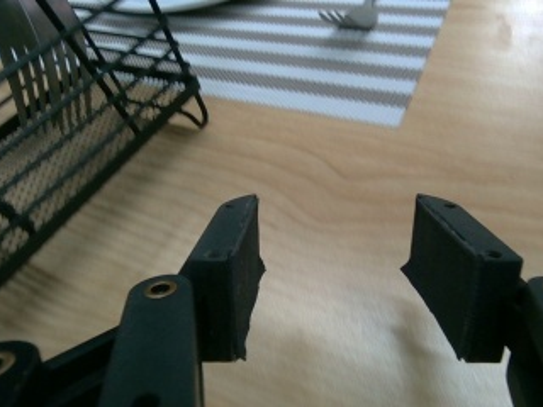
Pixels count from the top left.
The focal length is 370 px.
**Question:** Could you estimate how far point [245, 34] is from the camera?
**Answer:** 260 mm

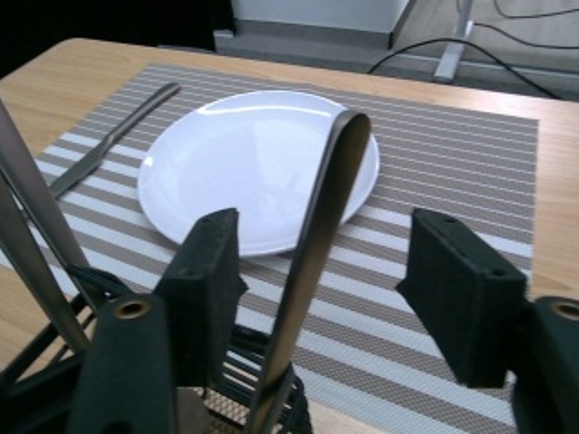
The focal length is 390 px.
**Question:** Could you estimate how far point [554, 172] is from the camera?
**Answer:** 314 mm

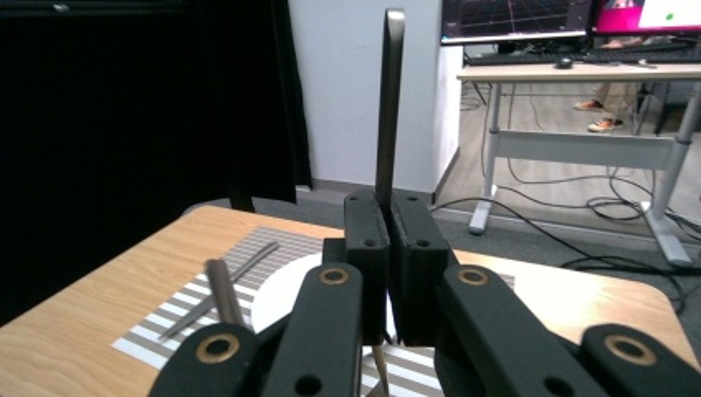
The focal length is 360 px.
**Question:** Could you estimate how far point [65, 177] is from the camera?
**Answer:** 1013 mm

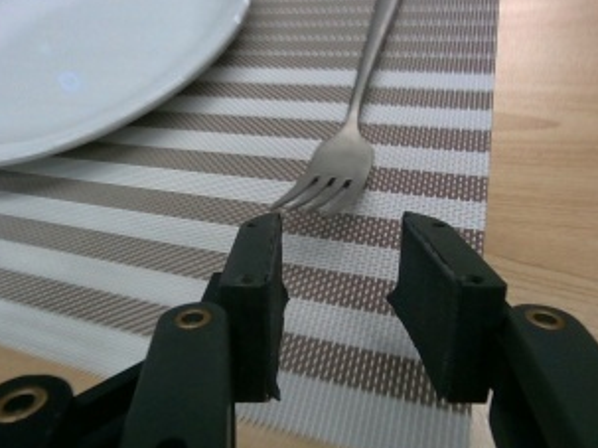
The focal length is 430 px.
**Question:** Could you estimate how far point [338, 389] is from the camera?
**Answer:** 117 mm

